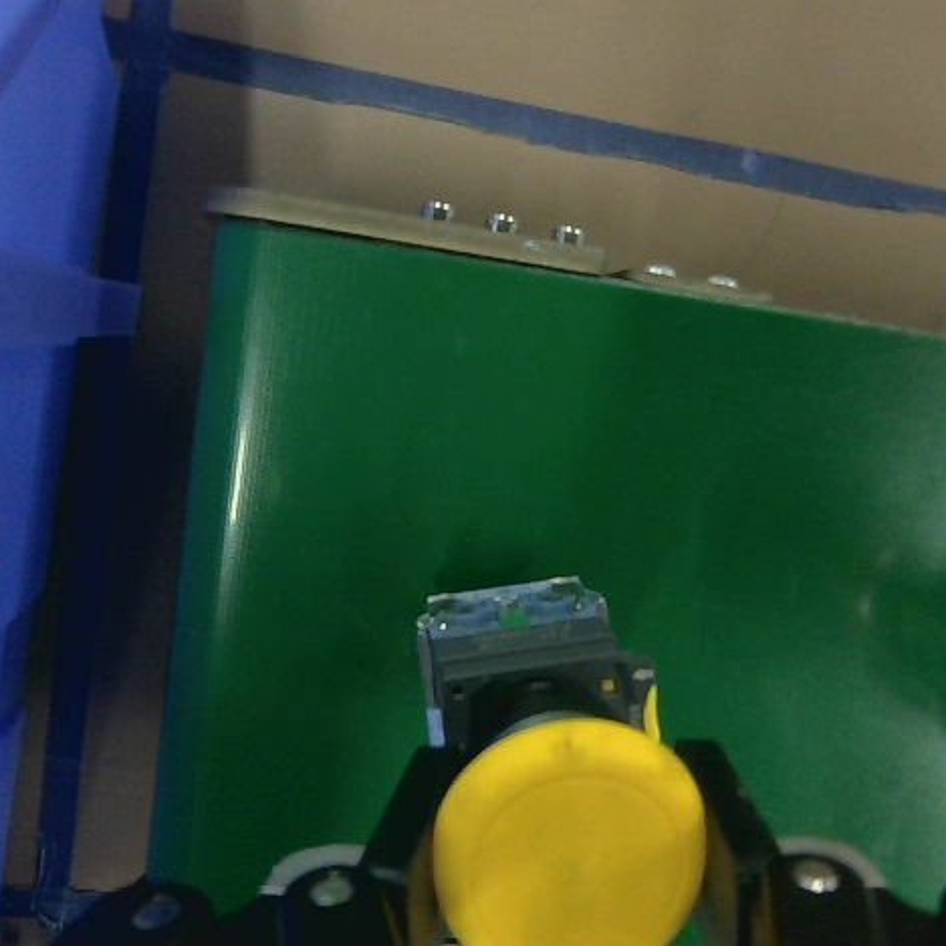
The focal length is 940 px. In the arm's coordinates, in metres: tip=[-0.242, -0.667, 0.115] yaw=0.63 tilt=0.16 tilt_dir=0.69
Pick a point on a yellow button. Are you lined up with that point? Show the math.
Yellow button: pixel (567, 825)
Where the gripper would land: (560, 801)
Offset right in the picture ~ -0.008 m
Offset up in the picture ~ 0.014 m (measured parallel to the ground, though from here the point appears below the landing spot)
Picture right, in the arm's axes = (cos(yaw), sin(yaw)) = (cos(0.63), sin(0.63)) = (0.808, 0.589)
Picture up, in the arm's axes = (-sin(yaw), cos(yaw)) = (-0.589, 0.808)
Move = offset right * picture right + offset up * picture up = -0.008 * (0.808, 0.589) + 0.014 * (-0.589, 0.808) = (-0.015, 0.007) m
Goal = tip + move = (-0.242, -0.667) + (-0.015, 0.007) = (-0.257, -0.660) m
Distance to move = sqrt((-0.015)**2 + 0.007**2) = 0.017 m
Lined up (within 0.02 m)? 0.017 < 0.02, so yes
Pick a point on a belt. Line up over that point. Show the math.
Belt: pixel (684, 503)
Where the gripper would land: (560, 801)
Offset right in the picture ~ 0.038 m
Offset up in the picture ~ 0.044 m
Picture right, in the arm's axes = (cos(yaw), sin(yaw)) = (cos(0.63), sin(0.63)) = (0.808, 0.589)
Picture up, in the arm's axes = (-sin(yaw), cos(yaw)) = (-0.589, 0.808)
Move = offset right * picture right + offset up * picture up = 0.038 * (0.808, 0.589) + 0.044 * (-0.589, 0.808) = (0.005, 0.058) m
Goal = tip + move = (-0.242, -0.667) + (0.005, 0.058) = (-0.237, -0.609) m
Distance to move = sqrt(0.005**2 + 0.058**2) = 0.058 m
Lined up already (within 0.02 m)? 0.058 >= 0.02, so no
